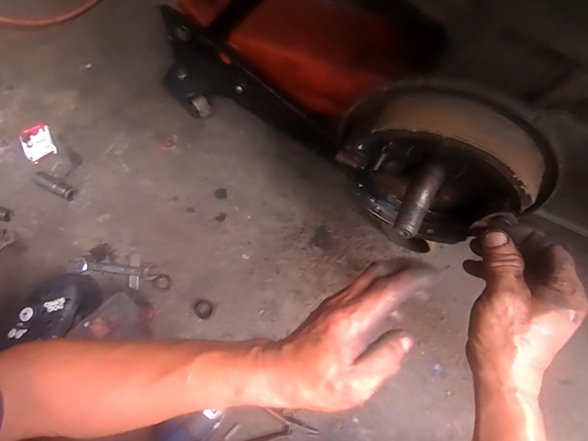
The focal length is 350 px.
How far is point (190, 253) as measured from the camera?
23.48 inches

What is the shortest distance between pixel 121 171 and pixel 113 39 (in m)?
0.328

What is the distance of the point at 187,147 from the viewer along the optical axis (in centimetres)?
65.7

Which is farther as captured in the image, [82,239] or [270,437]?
[82,239]

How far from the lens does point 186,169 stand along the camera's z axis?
64.6cm

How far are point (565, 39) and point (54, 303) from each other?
2.115 feet

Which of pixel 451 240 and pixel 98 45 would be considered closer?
pixel 451 240

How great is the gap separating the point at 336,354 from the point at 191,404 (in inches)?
5.26

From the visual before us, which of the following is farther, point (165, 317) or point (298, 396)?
point (165, 317)

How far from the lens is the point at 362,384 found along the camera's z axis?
241mm

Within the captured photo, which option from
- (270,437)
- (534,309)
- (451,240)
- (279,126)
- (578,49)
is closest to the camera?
(578,49)

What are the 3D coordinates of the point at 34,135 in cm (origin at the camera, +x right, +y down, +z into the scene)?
(-50.0, -16.3, 62.8)

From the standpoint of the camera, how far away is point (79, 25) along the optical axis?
73.3 cm

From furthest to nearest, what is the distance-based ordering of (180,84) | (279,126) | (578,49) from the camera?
(279,126) > (180,84) > (578,49)

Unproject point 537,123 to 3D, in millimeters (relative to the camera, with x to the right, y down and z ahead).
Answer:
(156, -62, 238)

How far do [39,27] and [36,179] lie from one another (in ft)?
1.183

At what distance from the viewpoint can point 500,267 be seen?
0.945ft

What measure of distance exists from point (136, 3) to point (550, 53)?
0.811 m

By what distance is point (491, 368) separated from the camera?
27.2 centimetres

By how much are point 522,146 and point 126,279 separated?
575 millimetres

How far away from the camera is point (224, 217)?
0.625m

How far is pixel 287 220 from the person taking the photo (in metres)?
0.629

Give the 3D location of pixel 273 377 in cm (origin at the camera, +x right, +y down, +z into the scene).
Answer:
(-1.6, 11.8, 25.9)
